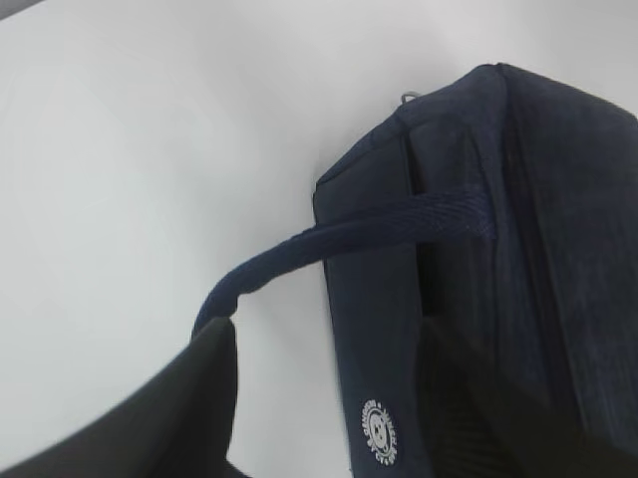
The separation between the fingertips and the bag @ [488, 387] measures 0.045 metres.
